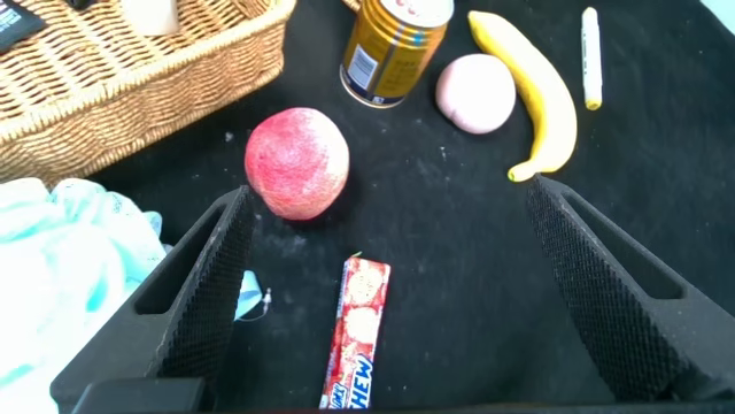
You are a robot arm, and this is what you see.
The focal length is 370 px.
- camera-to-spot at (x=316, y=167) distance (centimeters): 21.8
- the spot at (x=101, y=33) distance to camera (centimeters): 26.7
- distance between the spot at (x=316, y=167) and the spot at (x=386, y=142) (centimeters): 11.1
